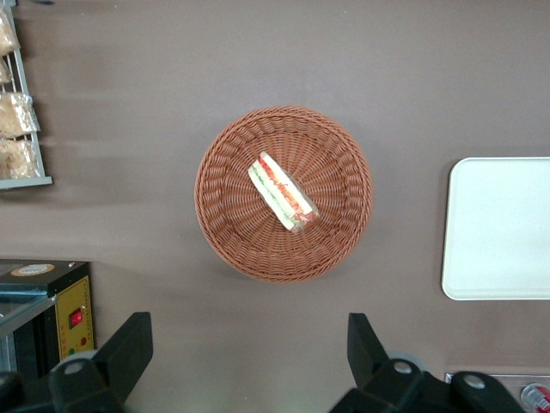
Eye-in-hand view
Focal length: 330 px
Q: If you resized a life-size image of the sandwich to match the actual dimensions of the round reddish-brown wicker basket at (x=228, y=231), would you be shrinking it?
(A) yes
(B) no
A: B
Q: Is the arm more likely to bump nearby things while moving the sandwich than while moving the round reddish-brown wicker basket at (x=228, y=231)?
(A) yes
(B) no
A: B
